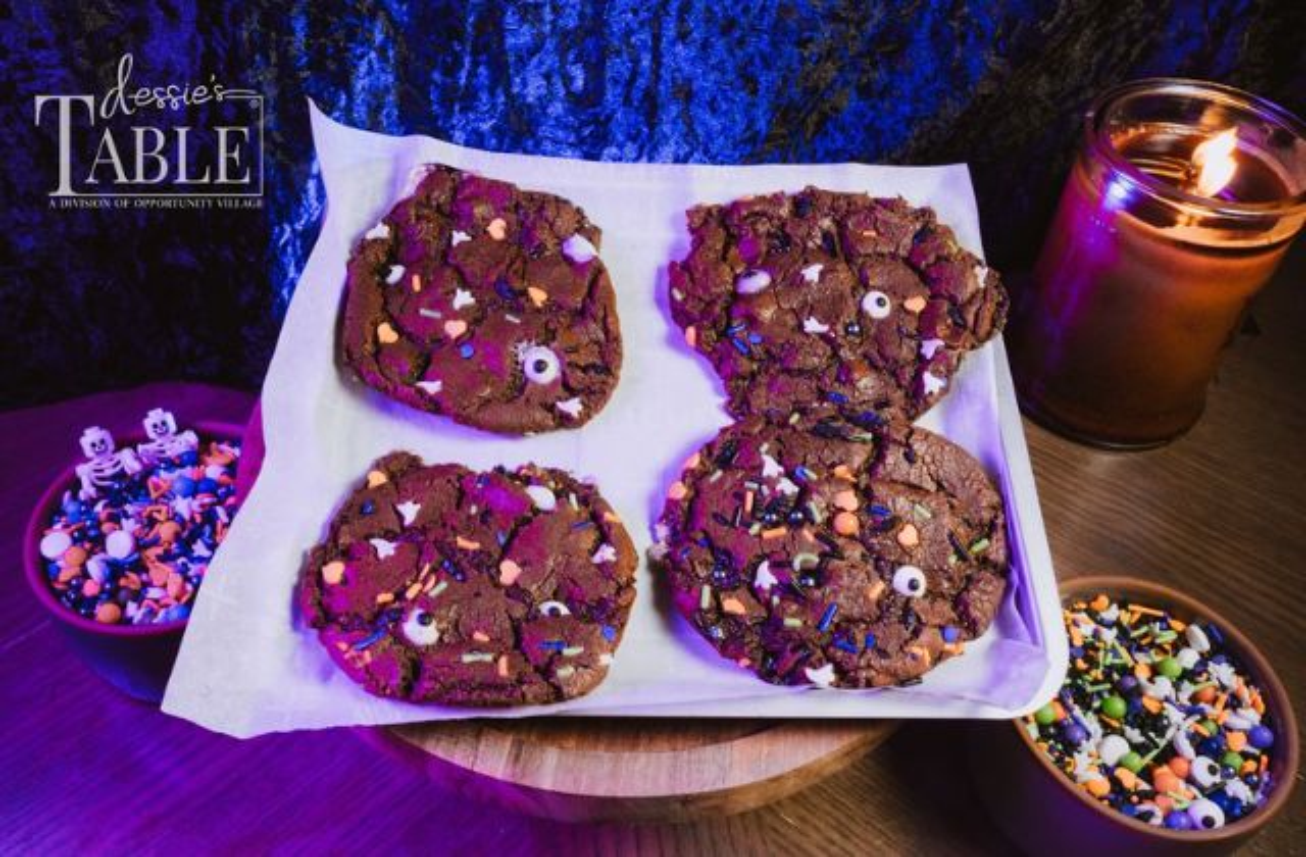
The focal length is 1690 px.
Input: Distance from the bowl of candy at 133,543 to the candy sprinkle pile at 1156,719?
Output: 36.3 cm
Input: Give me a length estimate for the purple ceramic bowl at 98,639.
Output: 8.9 cm
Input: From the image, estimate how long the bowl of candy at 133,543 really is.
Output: 9.7 cm
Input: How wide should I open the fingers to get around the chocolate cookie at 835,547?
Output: 10.9 cm
